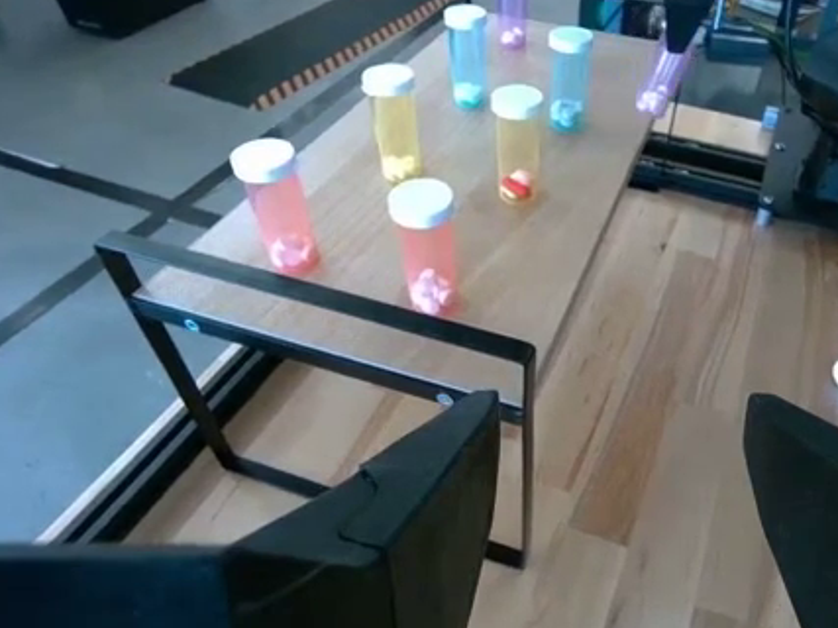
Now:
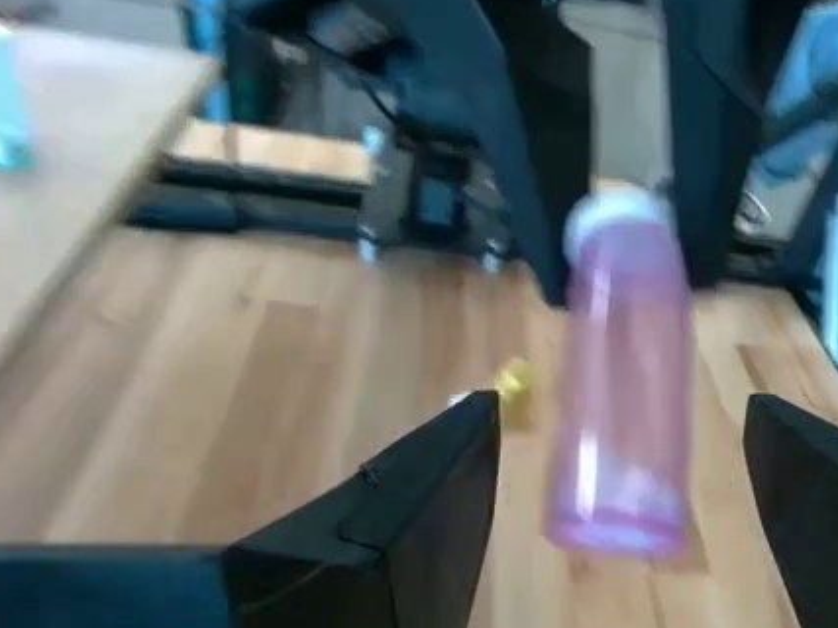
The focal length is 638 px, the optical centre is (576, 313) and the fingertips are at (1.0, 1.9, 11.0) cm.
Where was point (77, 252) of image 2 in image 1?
[612, 205]
